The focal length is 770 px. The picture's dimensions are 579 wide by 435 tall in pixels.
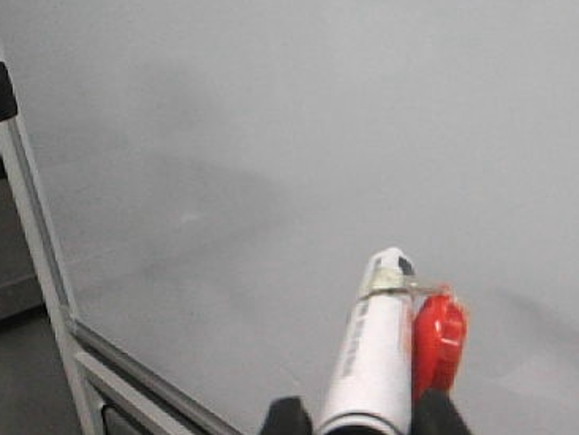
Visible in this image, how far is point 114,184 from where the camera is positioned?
62.2cm

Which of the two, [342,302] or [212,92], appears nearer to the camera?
[342,302]

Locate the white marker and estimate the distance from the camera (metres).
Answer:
[367,355], 0.122 metres

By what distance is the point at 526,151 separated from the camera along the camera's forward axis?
27.6 centimetres

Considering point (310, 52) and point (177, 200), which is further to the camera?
point (177, 200)

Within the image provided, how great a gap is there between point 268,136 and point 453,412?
12.70 inches

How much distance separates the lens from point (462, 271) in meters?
0.322

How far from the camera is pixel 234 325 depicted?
0.515 metres

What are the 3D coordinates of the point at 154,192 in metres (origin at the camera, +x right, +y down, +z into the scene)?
(-0.095, -0.018, 0.561)

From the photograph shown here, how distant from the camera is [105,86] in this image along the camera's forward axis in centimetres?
57.9

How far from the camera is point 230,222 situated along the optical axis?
0.480m

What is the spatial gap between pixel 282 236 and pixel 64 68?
29.5 cm

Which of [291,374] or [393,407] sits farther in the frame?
[291,374]

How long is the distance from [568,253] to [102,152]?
1.421ft

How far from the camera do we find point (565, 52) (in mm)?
253

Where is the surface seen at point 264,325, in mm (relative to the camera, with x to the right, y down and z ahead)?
(-15, 66, 479)

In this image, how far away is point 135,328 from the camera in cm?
68.4
